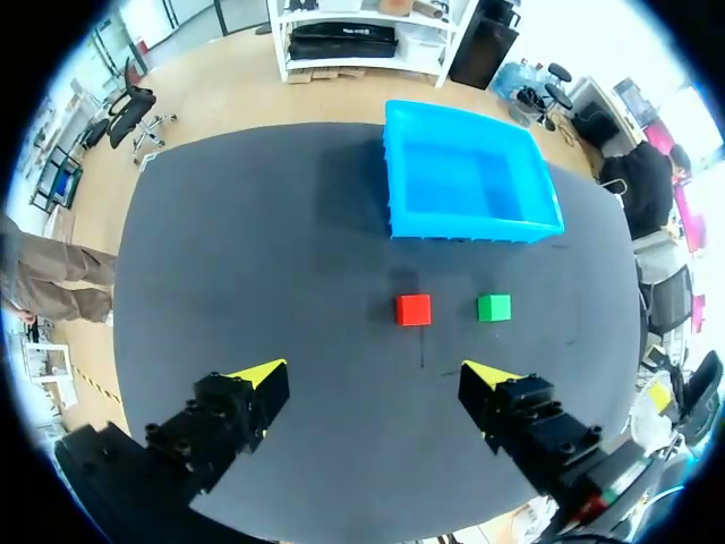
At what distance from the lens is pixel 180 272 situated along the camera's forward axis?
0.235 m

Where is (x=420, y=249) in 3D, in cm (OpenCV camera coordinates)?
(5.6, -3.2, 27.6)

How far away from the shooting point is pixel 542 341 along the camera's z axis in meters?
0.273

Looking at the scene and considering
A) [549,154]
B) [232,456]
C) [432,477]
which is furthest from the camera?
[549,154]

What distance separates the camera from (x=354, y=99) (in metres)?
1.167

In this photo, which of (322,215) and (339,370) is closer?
(339,370)

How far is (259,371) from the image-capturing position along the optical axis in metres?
0.090

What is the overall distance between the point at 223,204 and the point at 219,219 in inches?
0.84

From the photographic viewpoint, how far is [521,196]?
29.8 cm

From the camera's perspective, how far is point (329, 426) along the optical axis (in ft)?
0.754

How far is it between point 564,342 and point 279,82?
196.7 centimetres

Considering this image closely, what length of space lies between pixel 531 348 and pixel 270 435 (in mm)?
359

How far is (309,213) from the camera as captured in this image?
0.271 metres

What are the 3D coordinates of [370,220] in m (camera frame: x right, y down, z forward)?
(-0.003, -0.067, 0.277)

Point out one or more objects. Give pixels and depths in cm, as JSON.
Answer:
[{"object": "red cube", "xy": [412, 307], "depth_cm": 23.4}, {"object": "green cube", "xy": [494, 307], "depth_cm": 24.3}]

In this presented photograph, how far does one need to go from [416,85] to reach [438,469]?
189.9cm

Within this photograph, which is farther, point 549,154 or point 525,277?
point 549,154

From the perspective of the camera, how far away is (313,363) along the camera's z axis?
0.793ft
